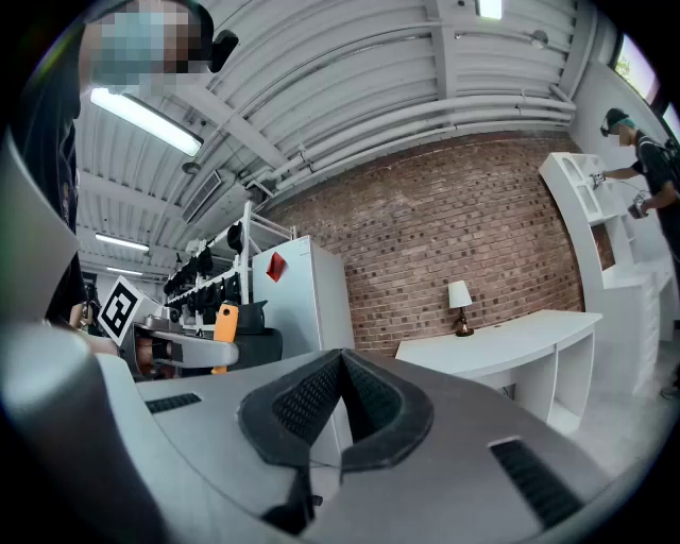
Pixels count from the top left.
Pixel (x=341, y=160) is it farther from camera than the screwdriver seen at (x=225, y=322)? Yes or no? Yes
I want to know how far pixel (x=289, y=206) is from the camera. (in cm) Approximately 198.5 centimetres
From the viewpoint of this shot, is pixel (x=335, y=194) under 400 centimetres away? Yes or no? Yes
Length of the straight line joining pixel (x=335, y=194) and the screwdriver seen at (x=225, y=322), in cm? Approximately 177.6 centimetres
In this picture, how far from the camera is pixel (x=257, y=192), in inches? Approximately 78.9 inches
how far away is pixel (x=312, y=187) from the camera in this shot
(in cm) Approximately 187.7 centimetres
